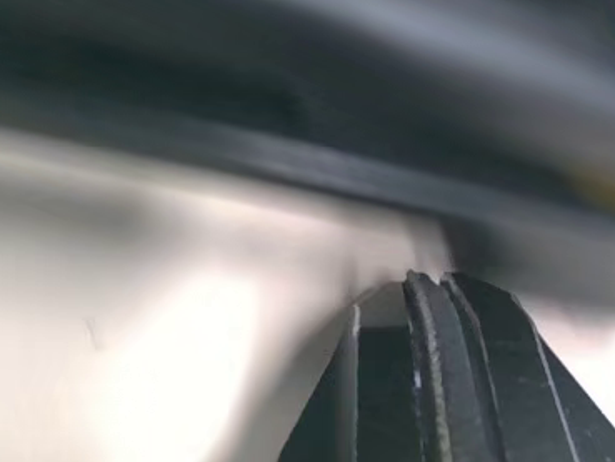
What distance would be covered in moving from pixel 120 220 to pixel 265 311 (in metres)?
0.022

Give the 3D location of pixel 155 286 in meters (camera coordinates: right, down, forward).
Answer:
(-0.019, 0.007, 0.087)

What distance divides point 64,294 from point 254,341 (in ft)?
0.078

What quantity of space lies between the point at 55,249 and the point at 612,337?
0.288ft

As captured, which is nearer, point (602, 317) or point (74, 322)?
point (74, 322)

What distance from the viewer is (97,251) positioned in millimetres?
86

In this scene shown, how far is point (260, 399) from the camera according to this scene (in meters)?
0.086

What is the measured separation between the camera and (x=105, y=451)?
3.07 inches

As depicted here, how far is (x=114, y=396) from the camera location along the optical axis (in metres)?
0.081

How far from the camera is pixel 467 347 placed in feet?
0.222

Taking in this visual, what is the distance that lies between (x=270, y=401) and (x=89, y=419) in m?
0.021

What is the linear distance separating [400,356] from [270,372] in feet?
0.083

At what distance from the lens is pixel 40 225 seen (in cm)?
8.6

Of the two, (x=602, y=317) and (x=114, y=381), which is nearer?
(x=114, y=381)

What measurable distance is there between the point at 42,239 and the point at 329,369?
0.040 meters

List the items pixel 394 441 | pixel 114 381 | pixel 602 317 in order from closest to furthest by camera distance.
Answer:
1. pixel 394 441
2. pixel 114 381
3. pixel 602 317

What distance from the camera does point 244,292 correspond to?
89mm

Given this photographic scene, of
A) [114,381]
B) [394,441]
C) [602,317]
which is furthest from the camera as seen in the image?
[602,317]

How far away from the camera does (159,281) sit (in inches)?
3.45

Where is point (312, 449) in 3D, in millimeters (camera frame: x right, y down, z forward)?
(0, 21, 62)

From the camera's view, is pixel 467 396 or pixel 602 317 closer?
pixel 467 396

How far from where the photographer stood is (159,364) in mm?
84

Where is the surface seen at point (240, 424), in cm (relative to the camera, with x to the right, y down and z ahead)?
(-0.8, 2.4, 8.3)
